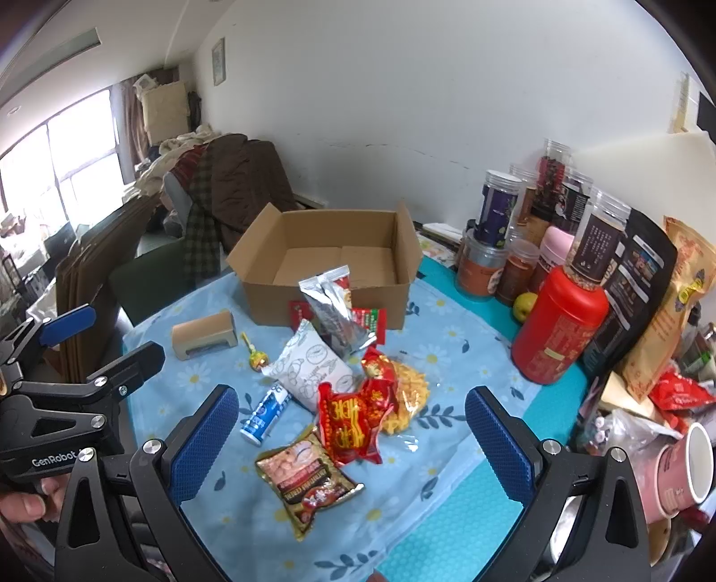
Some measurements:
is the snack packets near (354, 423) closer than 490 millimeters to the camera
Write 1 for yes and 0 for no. 1
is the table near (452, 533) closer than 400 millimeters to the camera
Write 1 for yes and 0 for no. 1
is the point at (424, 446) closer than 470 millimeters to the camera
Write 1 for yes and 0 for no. 1
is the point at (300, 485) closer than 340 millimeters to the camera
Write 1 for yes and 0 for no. 1
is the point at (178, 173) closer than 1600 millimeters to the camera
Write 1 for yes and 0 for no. 1
